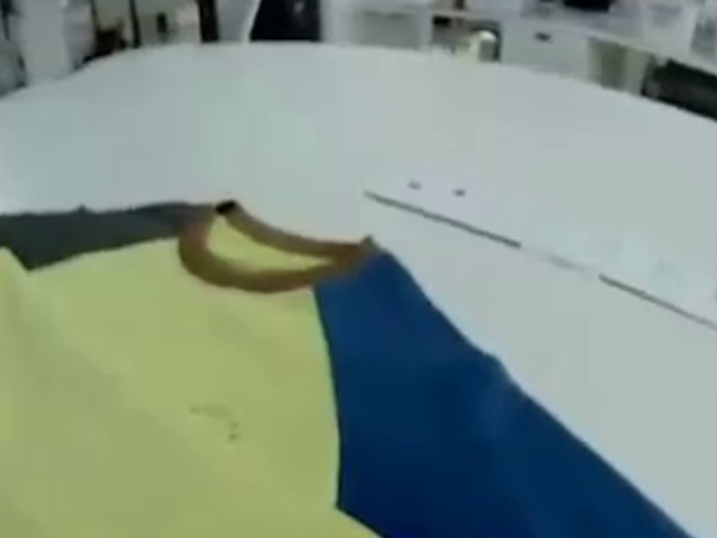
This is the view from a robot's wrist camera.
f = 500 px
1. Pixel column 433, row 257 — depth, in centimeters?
Roughly 29.4 centimeters.
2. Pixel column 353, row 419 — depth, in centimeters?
Roughly 19.1 centimeters.
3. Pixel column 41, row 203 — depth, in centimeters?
Roughly 41.5 centimeters.
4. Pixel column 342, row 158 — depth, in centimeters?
Roughly 43.3 centimeters.
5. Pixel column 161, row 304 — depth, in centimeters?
Roughly 26.2 centimeters.
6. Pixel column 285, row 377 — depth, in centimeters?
Roughly 21.2 centimeters.
